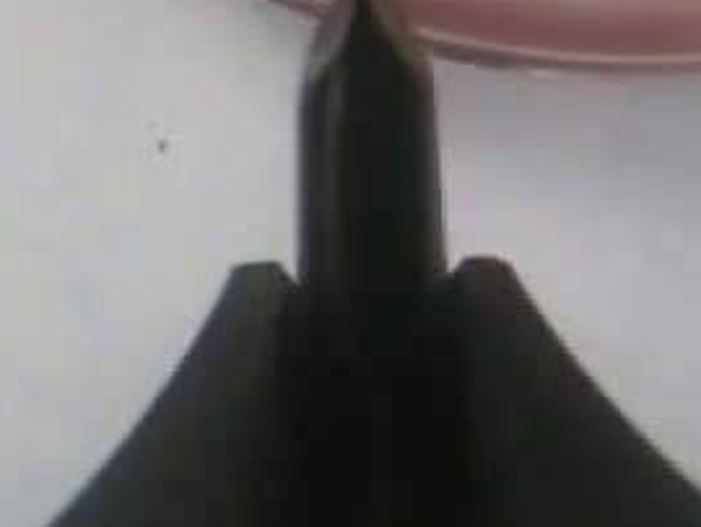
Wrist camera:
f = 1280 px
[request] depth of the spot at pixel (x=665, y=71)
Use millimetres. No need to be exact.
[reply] 192 mm
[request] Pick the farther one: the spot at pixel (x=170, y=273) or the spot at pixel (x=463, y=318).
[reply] The spot at pixel (x=170, y=273)
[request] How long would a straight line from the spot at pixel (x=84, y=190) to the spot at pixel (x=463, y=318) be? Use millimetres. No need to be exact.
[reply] 125 mm
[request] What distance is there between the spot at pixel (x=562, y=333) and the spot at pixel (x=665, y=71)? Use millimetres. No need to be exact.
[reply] 49 mm
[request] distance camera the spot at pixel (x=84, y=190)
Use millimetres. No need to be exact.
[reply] 220 mm
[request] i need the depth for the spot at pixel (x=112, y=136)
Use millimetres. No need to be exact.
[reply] 217 mm
